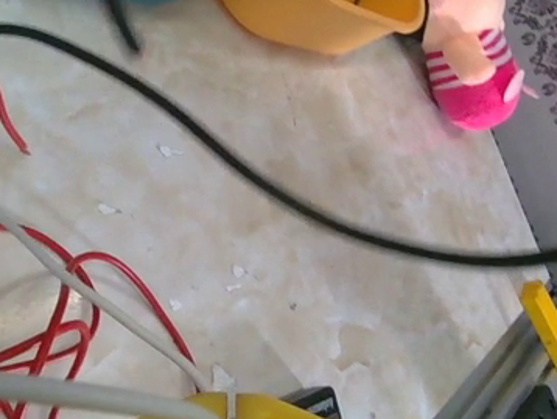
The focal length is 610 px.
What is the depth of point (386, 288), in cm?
41.1
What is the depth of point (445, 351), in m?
0.440
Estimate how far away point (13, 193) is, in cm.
24.8
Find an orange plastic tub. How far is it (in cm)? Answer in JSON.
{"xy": [301, 7], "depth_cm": 35.3}
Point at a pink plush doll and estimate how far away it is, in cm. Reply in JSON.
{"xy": [476, 77], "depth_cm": 50.1}
